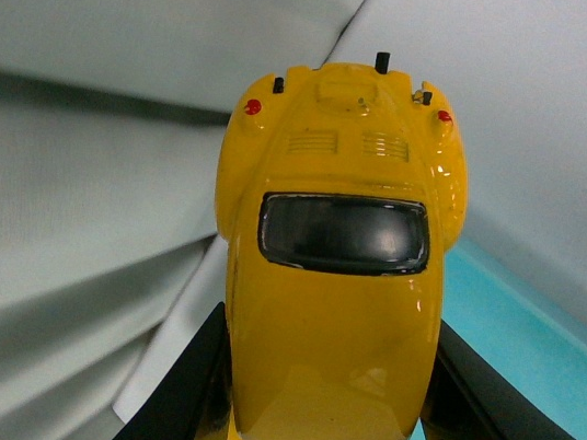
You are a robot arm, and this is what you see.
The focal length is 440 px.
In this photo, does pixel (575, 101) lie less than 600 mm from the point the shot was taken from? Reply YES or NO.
YES
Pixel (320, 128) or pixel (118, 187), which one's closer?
pixel (320, 128)
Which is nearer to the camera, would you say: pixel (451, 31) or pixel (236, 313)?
pixel (236, 313)
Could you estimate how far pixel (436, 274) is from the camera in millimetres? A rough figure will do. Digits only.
71
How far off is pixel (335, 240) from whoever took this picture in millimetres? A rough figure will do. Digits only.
69
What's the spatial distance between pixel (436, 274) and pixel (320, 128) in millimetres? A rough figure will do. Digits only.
30
